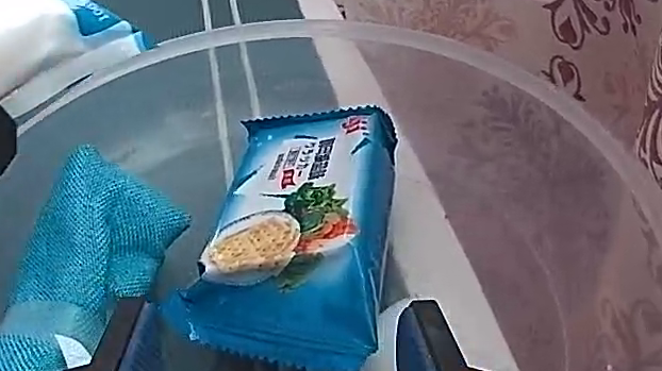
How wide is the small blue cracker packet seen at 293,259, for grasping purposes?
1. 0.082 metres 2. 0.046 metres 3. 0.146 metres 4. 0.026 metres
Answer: 2. 0.046 metres
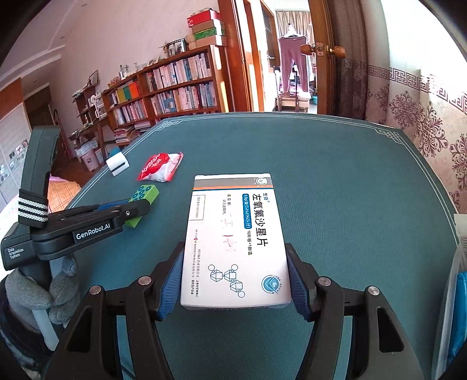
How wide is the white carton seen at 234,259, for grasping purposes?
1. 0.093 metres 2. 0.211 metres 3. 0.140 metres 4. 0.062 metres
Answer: 4. 0.062 metres
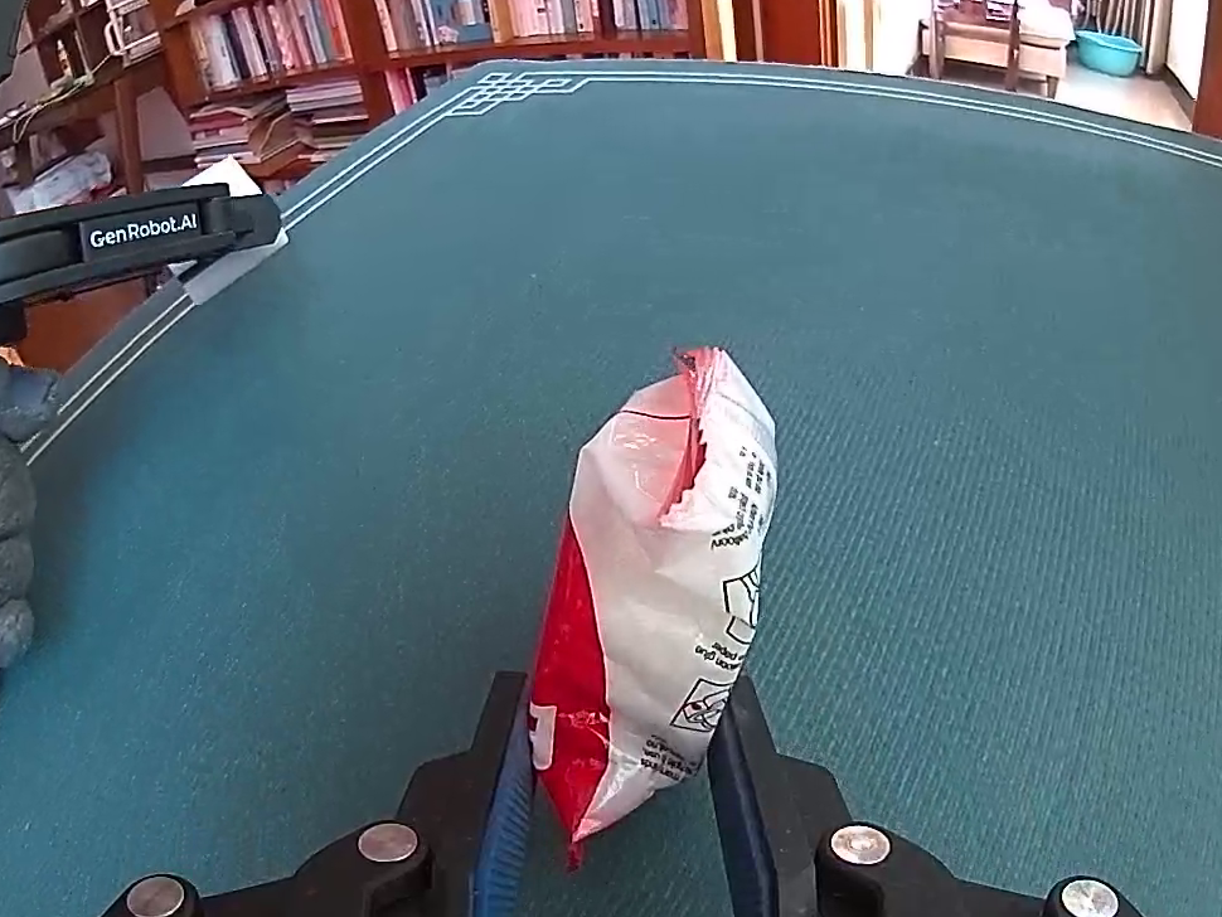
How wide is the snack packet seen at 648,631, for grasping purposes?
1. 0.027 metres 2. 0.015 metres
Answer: 1. 0.027 metres
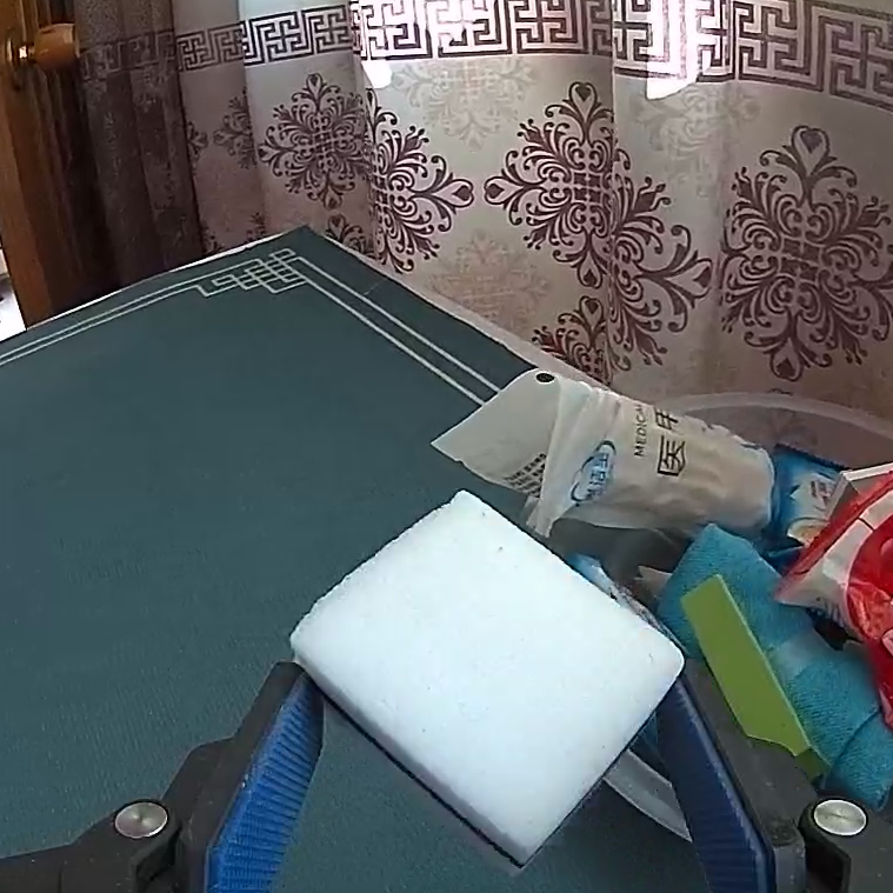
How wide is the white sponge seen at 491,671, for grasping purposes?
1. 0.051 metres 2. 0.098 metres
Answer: 1. 0.051 metres
